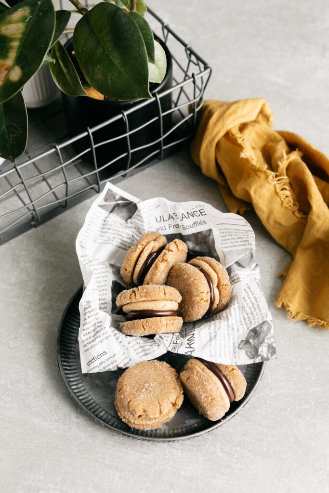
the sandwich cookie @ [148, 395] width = 6 centimetres
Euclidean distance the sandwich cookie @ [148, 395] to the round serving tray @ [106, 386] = 5 centimetres
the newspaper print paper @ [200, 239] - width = 19 centimetres
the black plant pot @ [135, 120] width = 10 centimetres
